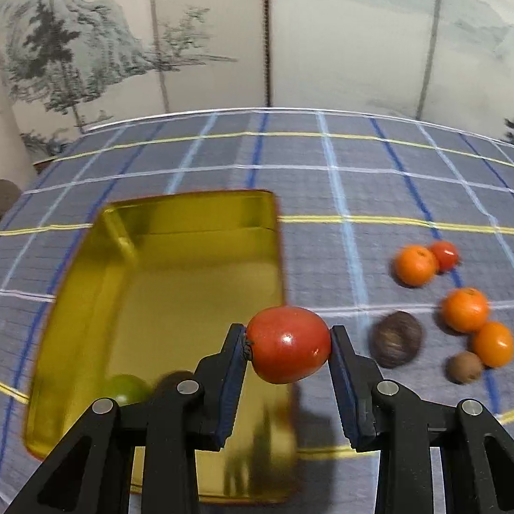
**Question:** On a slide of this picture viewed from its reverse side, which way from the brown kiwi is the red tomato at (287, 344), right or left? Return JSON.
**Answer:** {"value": "right"}

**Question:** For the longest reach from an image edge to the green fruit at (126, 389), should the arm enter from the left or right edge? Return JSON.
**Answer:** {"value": "right"}

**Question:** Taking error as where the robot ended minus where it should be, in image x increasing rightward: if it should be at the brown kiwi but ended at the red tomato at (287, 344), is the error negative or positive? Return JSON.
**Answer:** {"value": "negative"}

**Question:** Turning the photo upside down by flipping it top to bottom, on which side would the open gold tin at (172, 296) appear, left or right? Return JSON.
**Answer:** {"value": "left"}

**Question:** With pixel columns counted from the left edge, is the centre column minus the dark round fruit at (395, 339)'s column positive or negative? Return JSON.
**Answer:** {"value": "negative"}

